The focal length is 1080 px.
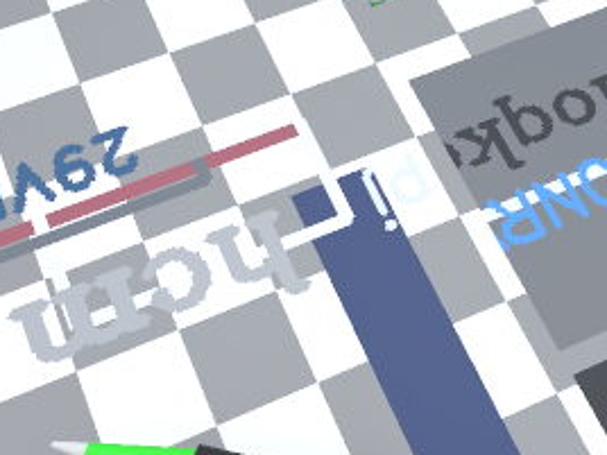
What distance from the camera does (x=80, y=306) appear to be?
0.282 m

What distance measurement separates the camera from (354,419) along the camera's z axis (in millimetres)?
269

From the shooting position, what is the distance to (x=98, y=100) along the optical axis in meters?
0.308

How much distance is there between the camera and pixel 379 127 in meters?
0.304

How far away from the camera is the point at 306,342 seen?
0.912ft

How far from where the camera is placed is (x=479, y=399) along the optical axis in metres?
0.271
